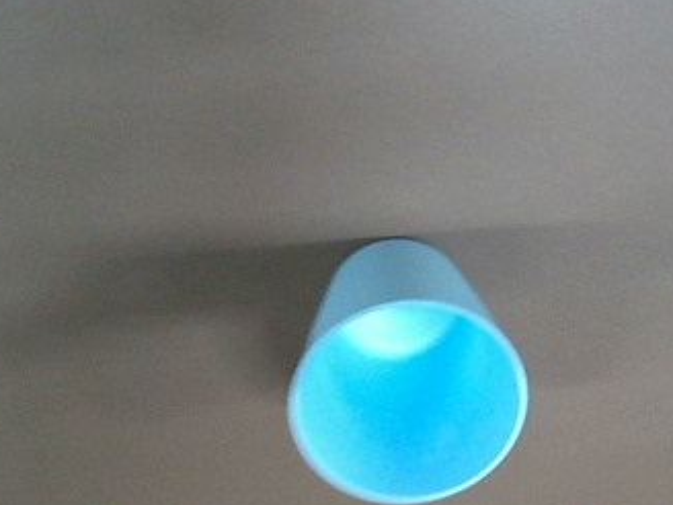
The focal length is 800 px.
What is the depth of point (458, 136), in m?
0.307
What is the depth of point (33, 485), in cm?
35.2
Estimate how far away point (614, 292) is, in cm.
33.6
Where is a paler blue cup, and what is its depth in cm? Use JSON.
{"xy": [407, 403], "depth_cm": 31.1}
